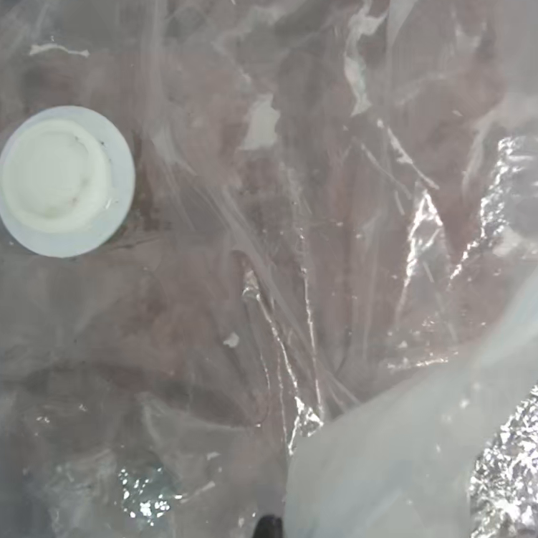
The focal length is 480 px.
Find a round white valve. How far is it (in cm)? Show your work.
Pixel: (65, 167)
Opposite edges: (64, 106), (64, 256)
Apparent size = 256 - 106 = 150 px
Actual size ≈ 5.6 cm
Distance = focal length × actual size / apparent size = 480 × 5.6 / 150 = 17.9 cm
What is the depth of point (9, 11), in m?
0.20
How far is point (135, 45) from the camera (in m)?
0.19
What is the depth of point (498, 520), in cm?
16.6
